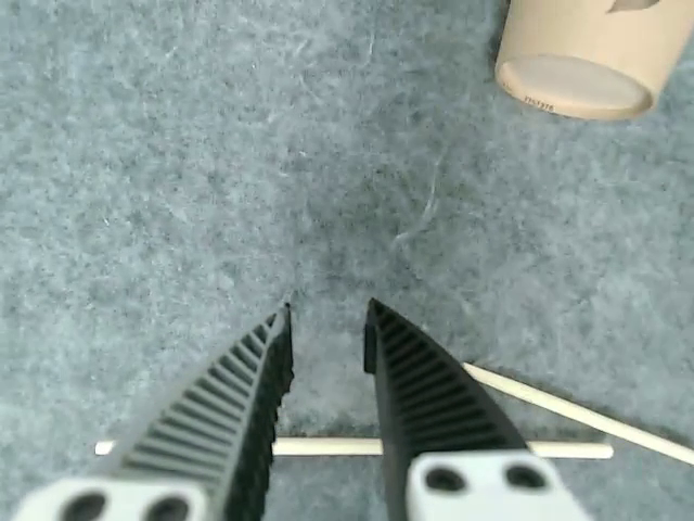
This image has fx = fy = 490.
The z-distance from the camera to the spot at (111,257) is six inches.
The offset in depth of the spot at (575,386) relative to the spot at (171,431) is four inches.
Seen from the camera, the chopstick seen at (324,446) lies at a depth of seven inches.
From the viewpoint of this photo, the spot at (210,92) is six inches away.
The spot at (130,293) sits six inches from the camera.
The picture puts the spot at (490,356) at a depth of seven inches.
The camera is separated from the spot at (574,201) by seven inches.
